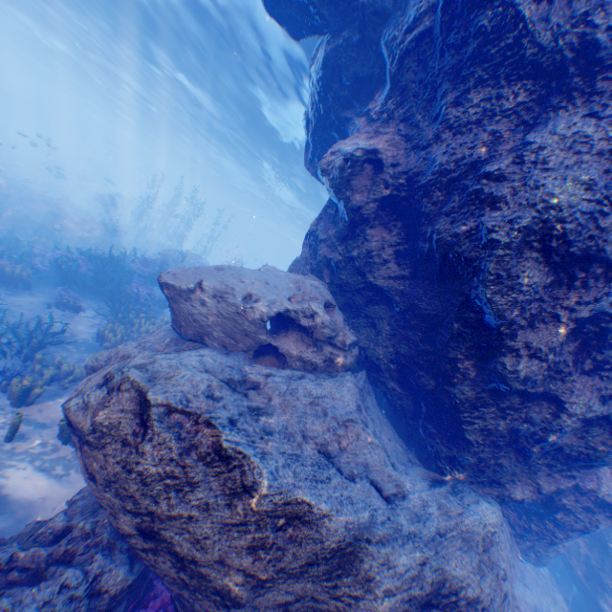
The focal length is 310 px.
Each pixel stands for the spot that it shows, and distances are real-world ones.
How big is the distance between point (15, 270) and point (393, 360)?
1261cm

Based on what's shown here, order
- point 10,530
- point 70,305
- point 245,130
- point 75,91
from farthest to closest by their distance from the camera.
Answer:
point 75,91
point 245,130
point 70,305
point 10,530

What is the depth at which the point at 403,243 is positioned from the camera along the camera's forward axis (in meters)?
5.51

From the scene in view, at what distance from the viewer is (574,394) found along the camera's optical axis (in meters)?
4.12

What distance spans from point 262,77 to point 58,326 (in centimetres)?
1360

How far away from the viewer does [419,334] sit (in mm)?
5297

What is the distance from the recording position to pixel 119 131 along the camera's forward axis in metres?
57.1

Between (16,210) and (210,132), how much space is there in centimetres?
1624

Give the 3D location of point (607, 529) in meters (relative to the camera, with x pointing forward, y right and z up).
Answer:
(8.52, 8.40, -6.21)

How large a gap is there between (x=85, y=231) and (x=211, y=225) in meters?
48.6

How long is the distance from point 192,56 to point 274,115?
16.5 feet

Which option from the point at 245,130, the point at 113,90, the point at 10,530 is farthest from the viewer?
the point at 113,90

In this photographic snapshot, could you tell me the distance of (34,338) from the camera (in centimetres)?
820

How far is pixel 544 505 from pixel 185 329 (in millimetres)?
7751

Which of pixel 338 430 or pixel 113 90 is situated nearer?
pixel 338 430

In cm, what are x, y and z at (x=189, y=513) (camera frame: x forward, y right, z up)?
(345, -131, -235)

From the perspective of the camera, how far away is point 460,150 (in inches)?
168

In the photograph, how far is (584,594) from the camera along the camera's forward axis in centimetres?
896

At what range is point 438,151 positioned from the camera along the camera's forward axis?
4562mm

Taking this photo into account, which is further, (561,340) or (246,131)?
(246,131)

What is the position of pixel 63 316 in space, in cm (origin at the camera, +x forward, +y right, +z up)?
(1000, -792, -33)

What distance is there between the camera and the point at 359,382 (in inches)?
265

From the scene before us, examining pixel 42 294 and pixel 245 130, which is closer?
pixel 42 294
